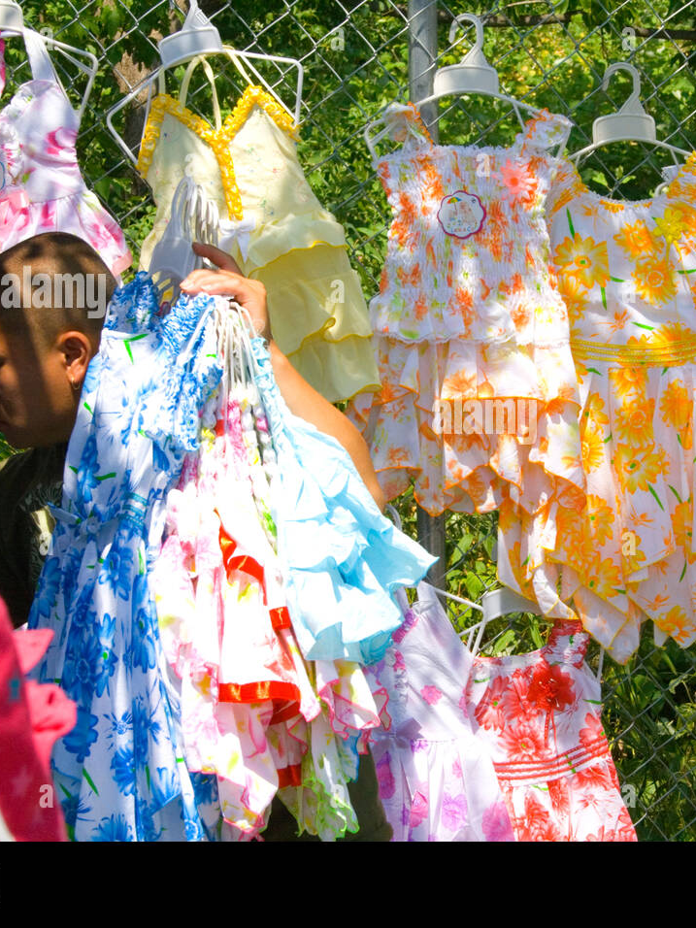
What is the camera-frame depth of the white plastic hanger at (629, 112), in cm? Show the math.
Opposite edges: (573, 153), (689, 153)
Physical size across the line of sight ~ 26.1 cm
Size in the image = 689 - 573 = 116 px
Focal length ~ 1280 px
Distance = focal length * physical size / size in the image = 1280 * 26.1 / 116 = 288.0 cm
